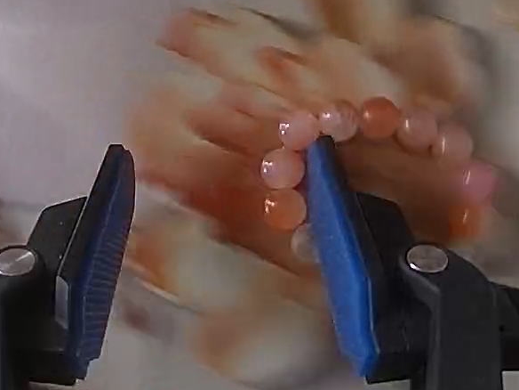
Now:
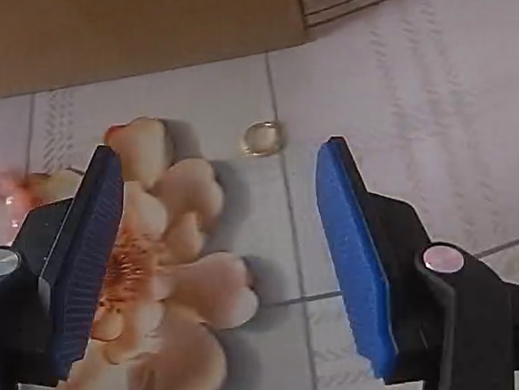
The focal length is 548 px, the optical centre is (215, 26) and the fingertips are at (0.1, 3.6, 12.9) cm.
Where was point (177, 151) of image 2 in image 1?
[418, 6]
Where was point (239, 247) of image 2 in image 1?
[491, 150]
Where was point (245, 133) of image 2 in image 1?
out of view
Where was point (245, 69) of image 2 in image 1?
out of view
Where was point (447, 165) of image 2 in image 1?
out of view
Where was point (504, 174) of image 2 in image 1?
out of view
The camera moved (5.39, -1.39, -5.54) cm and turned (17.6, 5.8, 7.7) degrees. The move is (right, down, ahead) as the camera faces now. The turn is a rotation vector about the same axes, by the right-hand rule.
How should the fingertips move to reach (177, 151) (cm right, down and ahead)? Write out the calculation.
In image 1: (418, 6)
Lens distortion: small
With the camera's turn undone = (418, 6) rotated by (-17.6, -5.8, -7.7) degrees = (369, 152)
Disparity in x = 369 − 177 = 192 px
Pixels from centre = 369 − 215 = 154 px
Depth = (focal length × move right − pixels from centre × move ahead) ÷ disparity = (548 × 5.39 − 154 × (-5.54)) ÷ 192 = (2953.72 − (-853.16)) ÷ 192 = 3806.88 ÷ 192 = 19.8 cm
Right of the camera = (x − centre x) × depth ÷ focal length = (177 − 215) × 19.8 ÷ 548 = -1.4 cm
Down from the camera = (y − centre y) × depth ÷ focal length = (151 − 26) × 19.8 ÷ 548 = 4.5 cm
Offset = (right, down, depth) − fingertips = (-1.4, 4.5, 19.8) − (0.1, 3.6, 12.9) = (-1.5, 0.9, 6.9) cm
Would closing now pinch that exact spot? no
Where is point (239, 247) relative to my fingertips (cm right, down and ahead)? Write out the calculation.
In image 1: (491, 150)
Lens distortion: too large to triangulate
Estimated depth ≈ 16.6 cm
Right of the camera ≈ 0.8 cm
Down from the camera ≈ 7.1 cm
Offset = (right, down, depth) − fingertips = (0.8, 7.1, 16.6) − (0.1, 3.6, 12.9) = (0.7, 3.5, 3.7) cm
Would closing now pinch that exact spot? no
